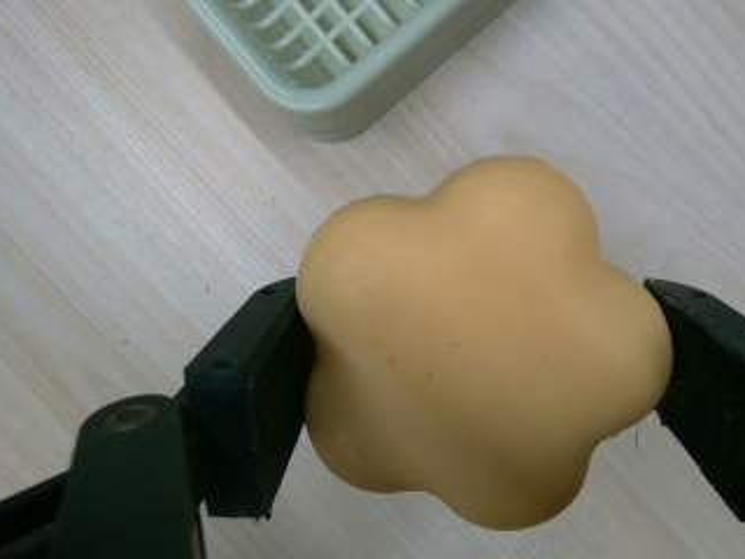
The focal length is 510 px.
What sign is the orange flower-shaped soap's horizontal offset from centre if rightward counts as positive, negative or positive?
positive

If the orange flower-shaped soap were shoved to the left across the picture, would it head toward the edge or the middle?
the middle

